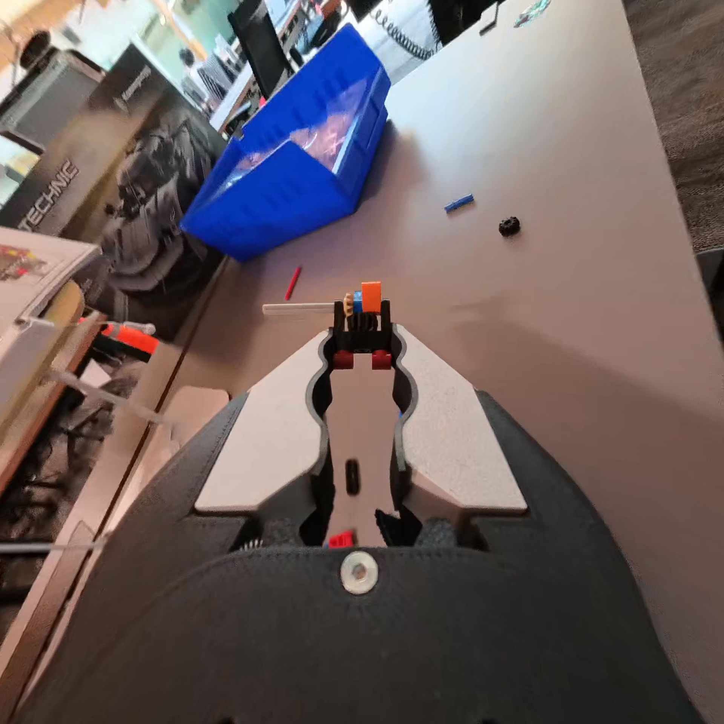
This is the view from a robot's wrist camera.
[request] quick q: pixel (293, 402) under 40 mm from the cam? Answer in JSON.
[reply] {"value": false}
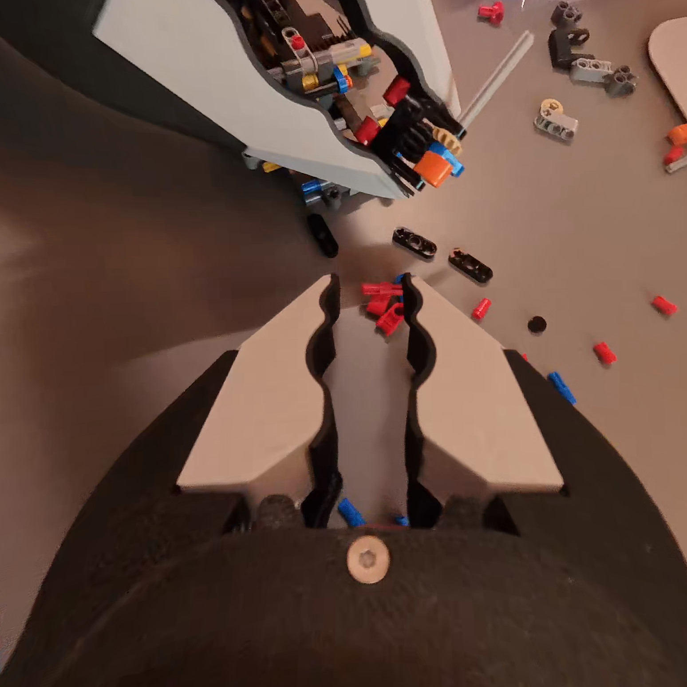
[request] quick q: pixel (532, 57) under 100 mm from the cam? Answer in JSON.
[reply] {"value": false}
